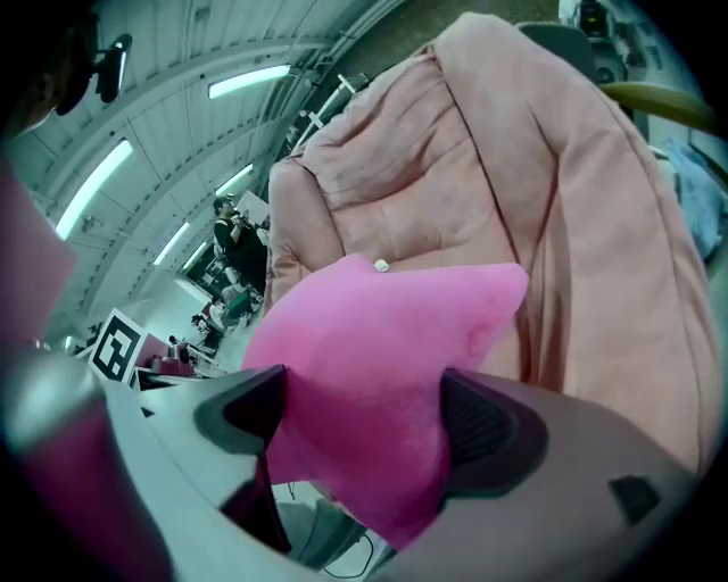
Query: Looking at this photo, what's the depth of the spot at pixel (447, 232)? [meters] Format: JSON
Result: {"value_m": 0.275}
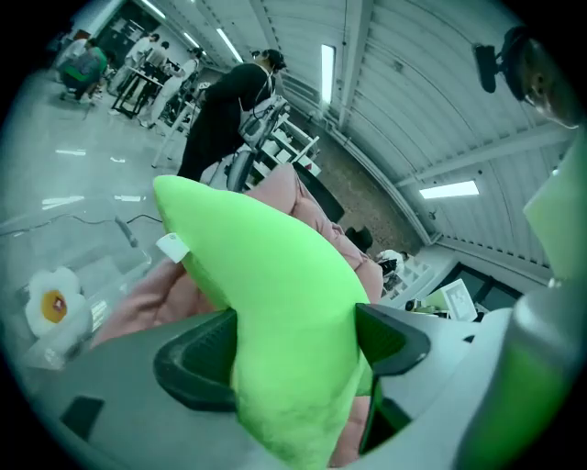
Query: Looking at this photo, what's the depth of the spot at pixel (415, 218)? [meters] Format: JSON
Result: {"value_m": 2.635}
